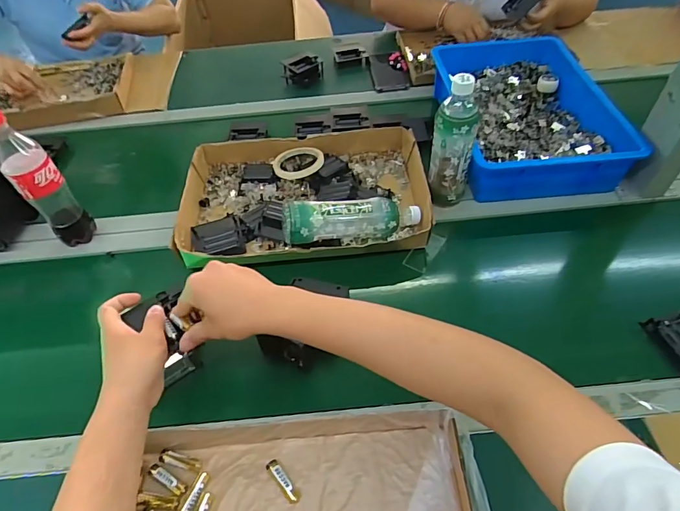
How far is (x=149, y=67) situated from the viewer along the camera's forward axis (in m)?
1.15

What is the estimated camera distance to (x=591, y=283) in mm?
893

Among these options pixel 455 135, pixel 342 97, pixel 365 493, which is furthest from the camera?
pixel 342 97

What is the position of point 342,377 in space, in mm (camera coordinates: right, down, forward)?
(3, 169, 589)

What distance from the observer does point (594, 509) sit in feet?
0.86

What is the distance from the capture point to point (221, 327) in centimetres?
45.4

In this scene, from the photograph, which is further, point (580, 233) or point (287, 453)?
point (580, 233)

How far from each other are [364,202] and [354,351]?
288 mm

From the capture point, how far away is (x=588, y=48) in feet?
3.81

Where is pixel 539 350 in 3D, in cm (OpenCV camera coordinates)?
(52.5, 24.9, 111.5)

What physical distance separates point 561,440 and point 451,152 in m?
0.44

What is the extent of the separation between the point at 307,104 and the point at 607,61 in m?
0.81

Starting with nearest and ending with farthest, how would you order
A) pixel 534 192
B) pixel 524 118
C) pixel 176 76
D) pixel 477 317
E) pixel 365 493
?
pixel 365 493, pixel 534 192, pixel 524 118, pixel 176 76, pixel 477 317

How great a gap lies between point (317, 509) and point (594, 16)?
4.624 ft

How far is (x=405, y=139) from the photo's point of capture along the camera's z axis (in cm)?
82.6

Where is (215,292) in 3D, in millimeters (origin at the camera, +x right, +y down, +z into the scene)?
(-133, 40, 456)

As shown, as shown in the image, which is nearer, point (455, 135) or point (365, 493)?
point (365, 493)

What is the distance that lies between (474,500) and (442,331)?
7.93 inches

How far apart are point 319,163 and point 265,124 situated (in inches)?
8.36

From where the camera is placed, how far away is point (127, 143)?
2.960ft

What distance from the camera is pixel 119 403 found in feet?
1.38

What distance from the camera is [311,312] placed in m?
0.45
